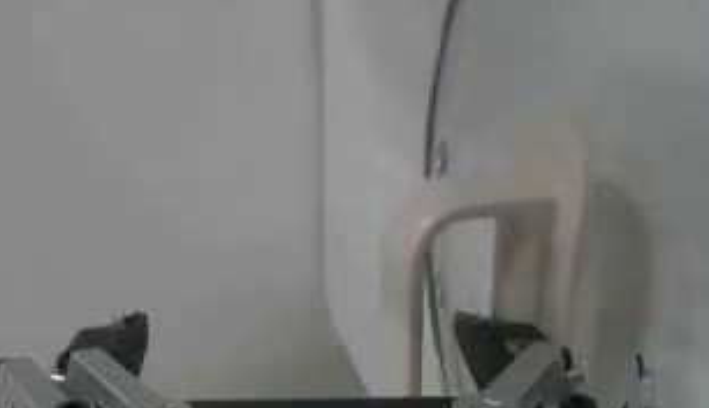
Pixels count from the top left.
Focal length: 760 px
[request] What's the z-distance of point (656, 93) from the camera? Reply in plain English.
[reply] The camera depth at point (656, 93) is 21.1 centimetres.
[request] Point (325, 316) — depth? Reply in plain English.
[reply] In this image, the depth of point (325, 316) is roughly 64.8 centimetres.
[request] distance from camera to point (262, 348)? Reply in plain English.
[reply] Relative to the camera, point (262, 348) sits at a depth of 64.1 centimetres.
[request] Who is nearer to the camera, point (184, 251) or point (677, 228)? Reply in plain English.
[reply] Comparing how far point (184, 251) and point (677, 228) are from the camera, the nearer is point (677, 228).
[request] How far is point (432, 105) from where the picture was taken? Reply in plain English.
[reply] The image puts point (432, 105) at a depth of 36.0 centimetres.
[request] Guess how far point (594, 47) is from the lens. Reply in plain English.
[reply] The depth of point (594, 47) is 23.5 centimetres.
